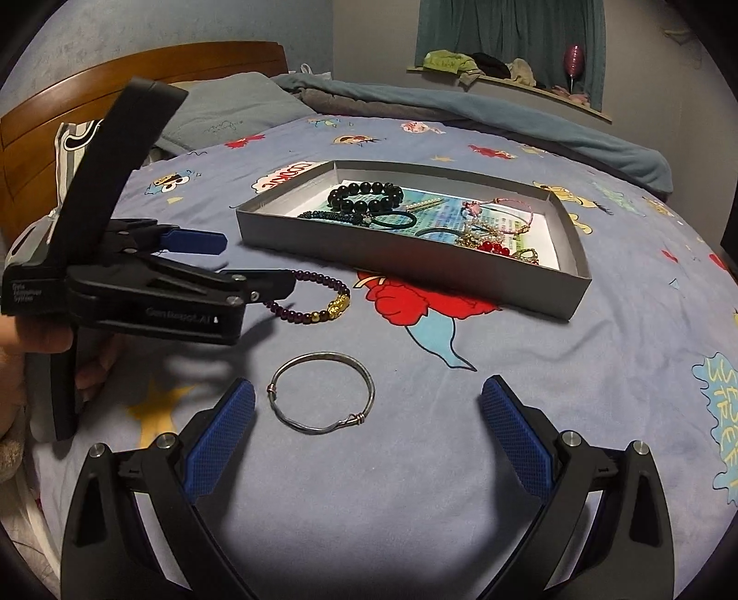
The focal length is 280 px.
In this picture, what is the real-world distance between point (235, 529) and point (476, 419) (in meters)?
0.113

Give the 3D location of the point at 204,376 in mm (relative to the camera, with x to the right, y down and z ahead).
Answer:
(-89, 41, 135)

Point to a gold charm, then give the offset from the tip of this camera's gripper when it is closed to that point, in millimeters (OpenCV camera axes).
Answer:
(338,307), offset (-18, -34, 45)

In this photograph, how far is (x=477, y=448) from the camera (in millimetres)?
101

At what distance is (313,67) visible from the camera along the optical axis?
158.6 centimetres

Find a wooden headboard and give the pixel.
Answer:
(111, 73)

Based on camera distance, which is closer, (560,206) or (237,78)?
(560,206)

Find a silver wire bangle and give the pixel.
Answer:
[321,393]

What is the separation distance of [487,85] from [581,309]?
87.19 inches

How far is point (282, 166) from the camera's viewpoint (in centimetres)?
43.9

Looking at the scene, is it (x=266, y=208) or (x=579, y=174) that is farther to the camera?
(x=579, y=174)

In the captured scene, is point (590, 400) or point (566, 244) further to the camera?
point (566, 244)

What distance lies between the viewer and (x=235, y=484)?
0.091 metres

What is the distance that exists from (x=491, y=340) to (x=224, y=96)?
3.745ft

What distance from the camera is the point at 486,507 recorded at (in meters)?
0.080

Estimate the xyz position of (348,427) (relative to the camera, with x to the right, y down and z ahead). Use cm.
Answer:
(-0.7, 5.4, 11.4)

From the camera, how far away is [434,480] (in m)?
0.092

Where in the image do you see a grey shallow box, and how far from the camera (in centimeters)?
(406, 263), 19.2 centimeters

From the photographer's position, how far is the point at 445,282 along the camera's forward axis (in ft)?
0.615

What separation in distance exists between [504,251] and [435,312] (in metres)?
0.103

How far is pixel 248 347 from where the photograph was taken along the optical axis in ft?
0.501
